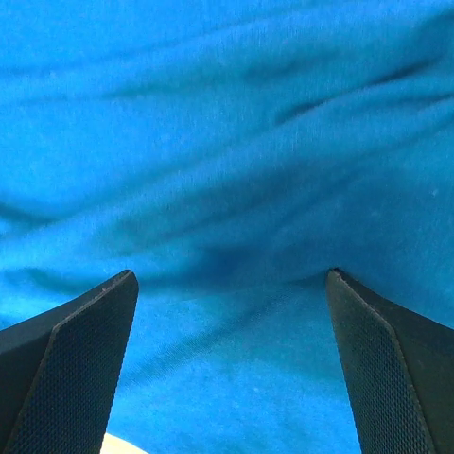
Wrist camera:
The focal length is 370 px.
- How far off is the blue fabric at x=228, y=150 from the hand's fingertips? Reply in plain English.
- The Euclidean distance from the gripper fingertips to the blue fabric is 2.0 in.
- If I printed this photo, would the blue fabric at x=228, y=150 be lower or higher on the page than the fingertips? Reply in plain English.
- The blue fabric at x=228, y=150 is higher in the photo.
